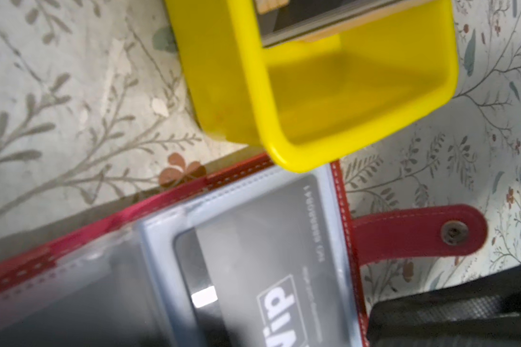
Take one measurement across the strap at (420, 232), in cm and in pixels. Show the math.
Real size ≈ 2.0 cm
Opposite edges: (418, 209), (422, 256)
Size in pixels = √((422 - 418)² + (256 - 209)²) = 47 px
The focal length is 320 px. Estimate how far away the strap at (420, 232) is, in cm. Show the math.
Distance from the camera = focal length × real size / size in pixels = 320 × 2.0 / 47 = 13.6 cm
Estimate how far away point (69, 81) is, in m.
0.078
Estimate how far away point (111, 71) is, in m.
0.083
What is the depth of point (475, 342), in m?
0.098
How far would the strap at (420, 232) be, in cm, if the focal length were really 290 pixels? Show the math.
Distance from the camera = focal length × real size / size in pixels = 290 × 2.0 / 47 = 12.3 cm
